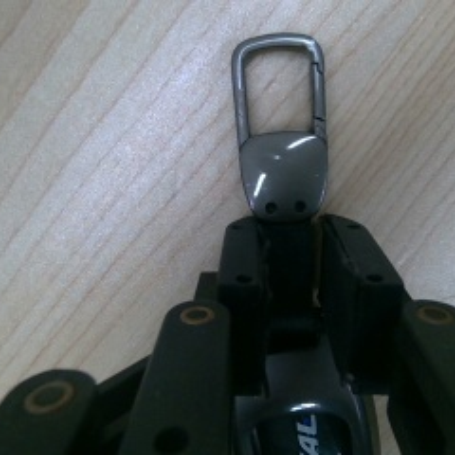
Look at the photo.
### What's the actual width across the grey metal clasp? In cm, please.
Around 2.0 cm

